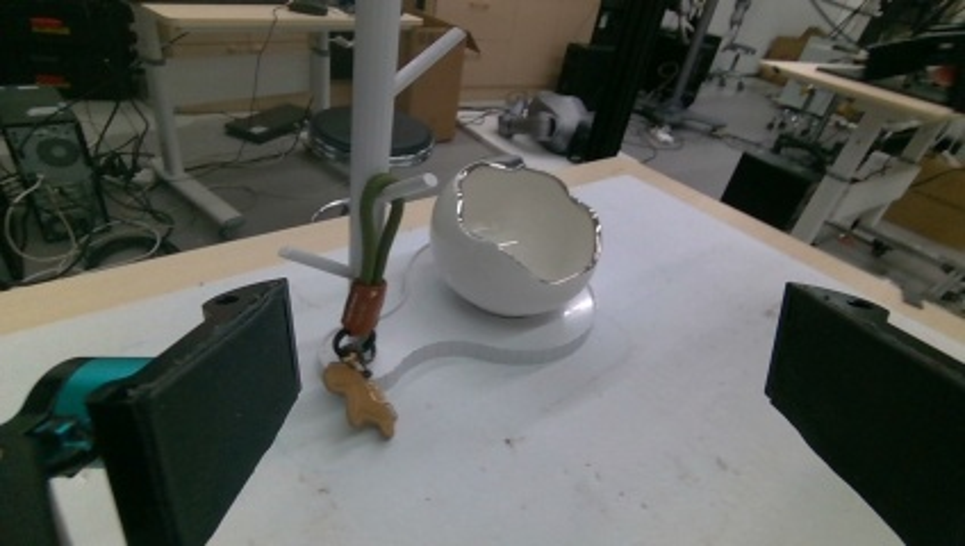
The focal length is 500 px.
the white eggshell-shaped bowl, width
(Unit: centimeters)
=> 14 centimeters
